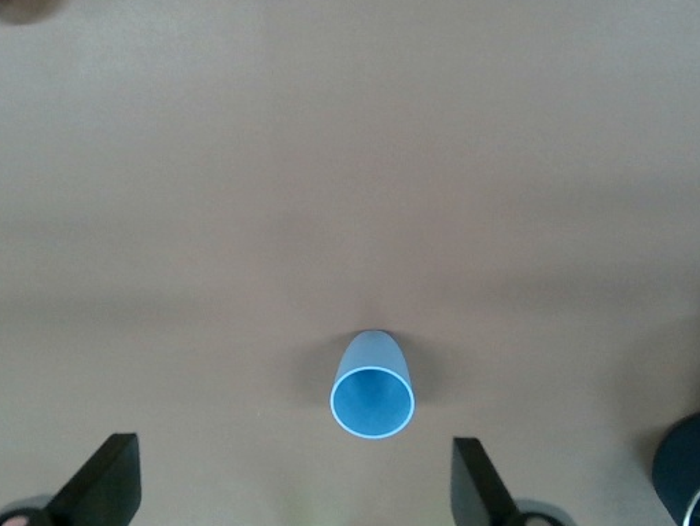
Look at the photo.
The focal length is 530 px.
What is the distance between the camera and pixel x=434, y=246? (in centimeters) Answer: The depth is 55.0 centimeters.
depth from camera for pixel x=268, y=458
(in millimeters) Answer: 650 millimeters, roughly.
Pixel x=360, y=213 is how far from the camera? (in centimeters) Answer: Around 54.4 centimeters.
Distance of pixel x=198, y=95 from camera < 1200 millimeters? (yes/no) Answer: yes
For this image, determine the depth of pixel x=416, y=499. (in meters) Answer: Estimated at 0.656 meters.
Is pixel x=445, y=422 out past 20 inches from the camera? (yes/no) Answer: yes
